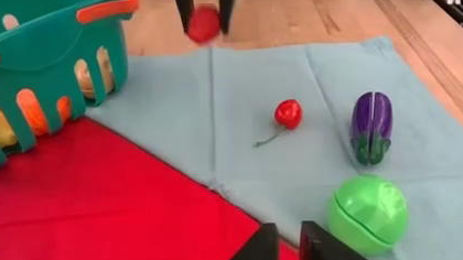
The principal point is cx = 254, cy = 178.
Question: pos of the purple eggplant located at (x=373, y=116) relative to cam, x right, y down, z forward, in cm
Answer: 9.6, -5.1, 28.8

